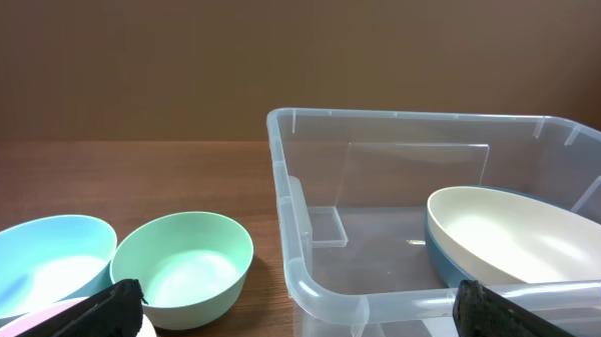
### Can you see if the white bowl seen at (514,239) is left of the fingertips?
No

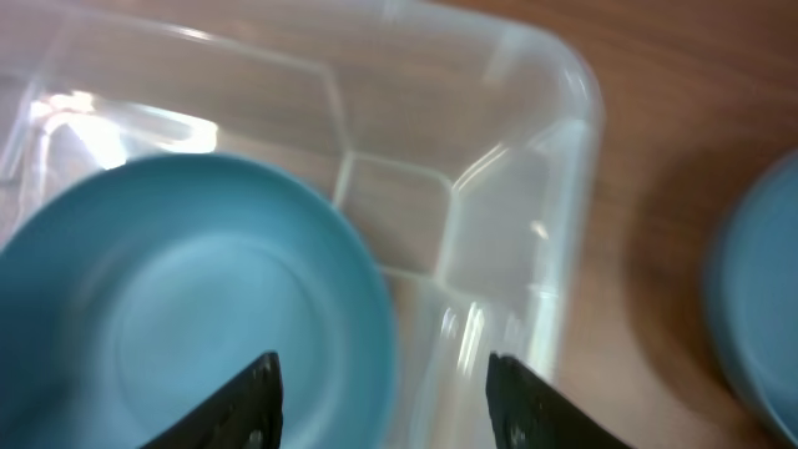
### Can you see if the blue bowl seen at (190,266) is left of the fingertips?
Yes

